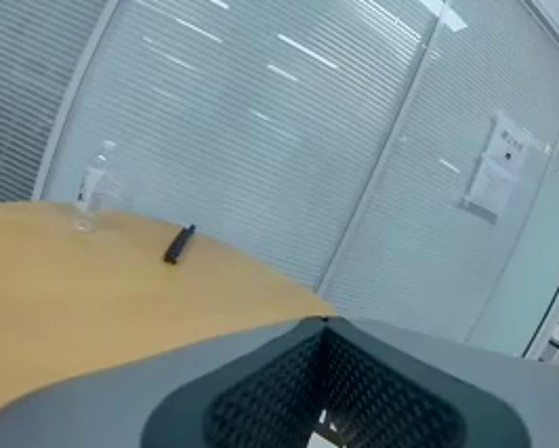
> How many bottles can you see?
One
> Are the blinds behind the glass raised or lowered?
Lowered
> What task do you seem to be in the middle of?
It isn't clear; your gripper is holding nothing that can be seen, near a table with a clear bottle and a small black object on it.
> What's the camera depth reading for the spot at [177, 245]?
about 0.885 metres
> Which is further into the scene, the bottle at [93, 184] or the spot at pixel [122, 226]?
the spot at pixel [122, 226]
